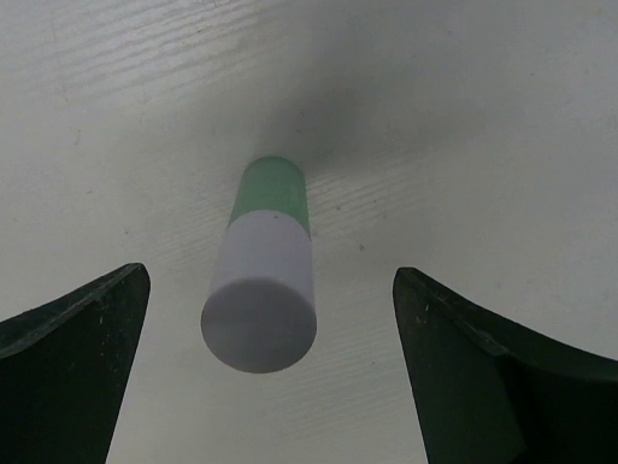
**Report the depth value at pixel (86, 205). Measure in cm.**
22.4 centimetres

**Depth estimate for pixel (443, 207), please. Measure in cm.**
23.2 centimetres

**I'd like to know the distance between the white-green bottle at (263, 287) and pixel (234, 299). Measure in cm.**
0.8 centimetres

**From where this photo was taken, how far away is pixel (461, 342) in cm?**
9.4 centimetres

